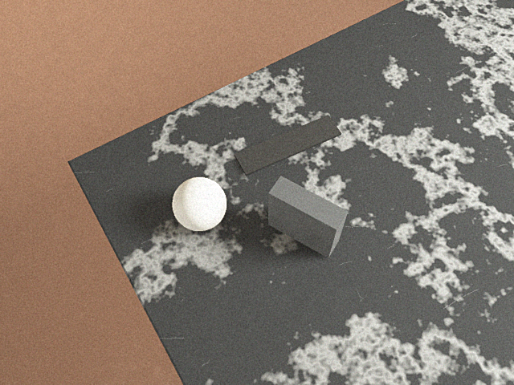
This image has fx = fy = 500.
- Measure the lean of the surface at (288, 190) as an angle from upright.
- 90°
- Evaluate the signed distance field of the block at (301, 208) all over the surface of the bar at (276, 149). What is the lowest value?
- 52 mm
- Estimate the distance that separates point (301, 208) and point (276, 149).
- 127 mm
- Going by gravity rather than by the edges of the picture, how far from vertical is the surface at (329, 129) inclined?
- 90°
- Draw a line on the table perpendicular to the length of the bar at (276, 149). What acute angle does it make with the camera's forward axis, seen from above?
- 27°
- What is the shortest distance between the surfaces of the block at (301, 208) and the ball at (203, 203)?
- 43 mm
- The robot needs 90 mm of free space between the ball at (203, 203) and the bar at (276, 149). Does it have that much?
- no
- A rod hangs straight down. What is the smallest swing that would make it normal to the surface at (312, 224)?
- 90°
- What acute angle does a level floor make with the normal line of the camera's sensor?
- 61°
